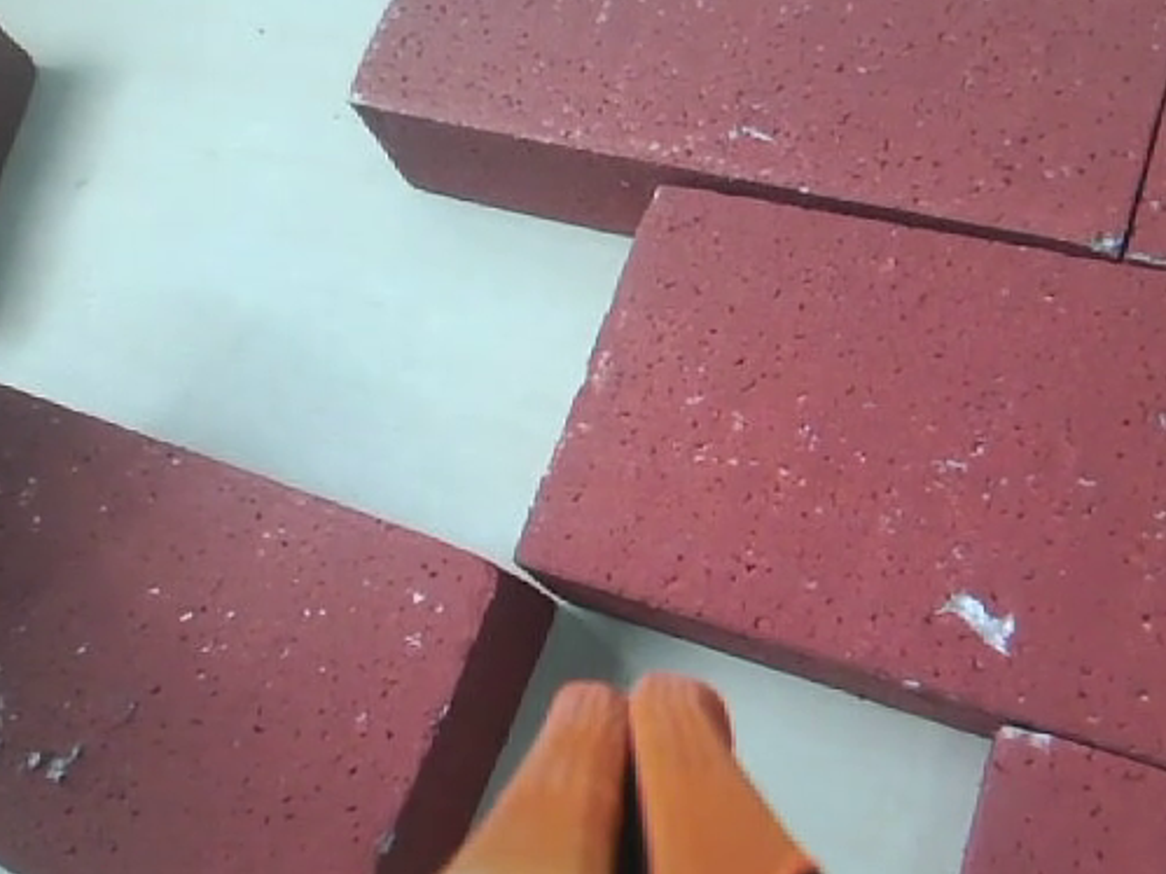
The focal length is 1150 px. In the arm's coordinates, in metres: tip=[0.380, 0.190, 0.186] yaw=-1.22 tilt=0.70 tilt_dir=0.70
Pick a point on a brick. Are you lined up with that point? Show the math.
Brick: at (192, 685)
Where the gripper would land if lowered straight down: (834, 797)
Gap right in the picture ≈ -0.163 m
Gap up in the picture ≈ 0.027 m
Picture right, in the arm's axes = (cos(yaw), sin(yaw)) = (cos(-1.22), sin(-1.22)) = (0.344, -0.939)
Picture up, in the arm's axes = (-sin(yaw), cos(yaw)) = (0.939, 0.344)
Move = gap right · picture right + gap up · picture up = -0.163 · (0.344, -0.939) + 0.027 · (0.939, 0.344) = (-0.031, 0.162) m
Goal = tip + move = (0.380, 0.190) + (-0.031, 0.162) = (0.349, 0.352) m
Length of the move = √((-0.031)² + 0.162²) = 0.165 m
Lined up (within 0.02 m)? 0.165 ≥ 0.02, so no
